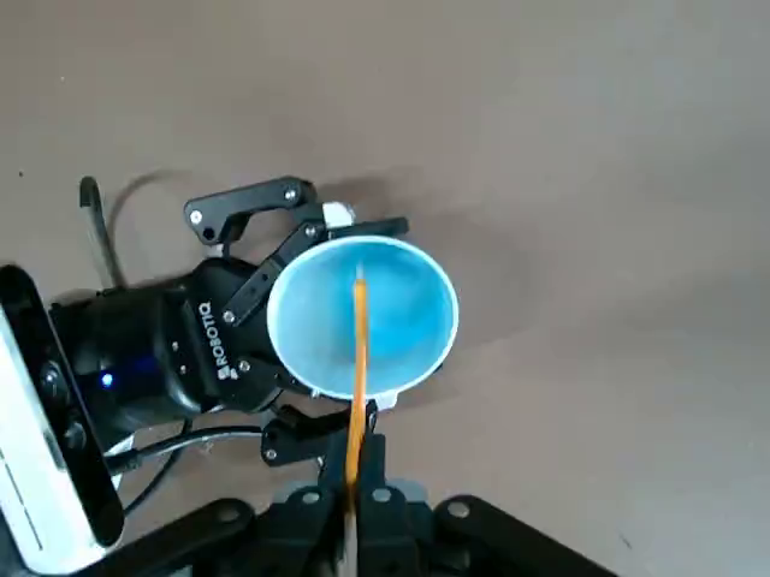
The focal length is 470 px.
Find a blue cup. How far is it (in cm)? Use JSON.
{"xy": [413, 297], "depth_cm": 19.7}
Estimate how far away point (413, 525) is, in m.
0.096
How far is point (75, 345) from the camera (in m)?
0.215
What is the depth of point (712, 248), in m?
0.246
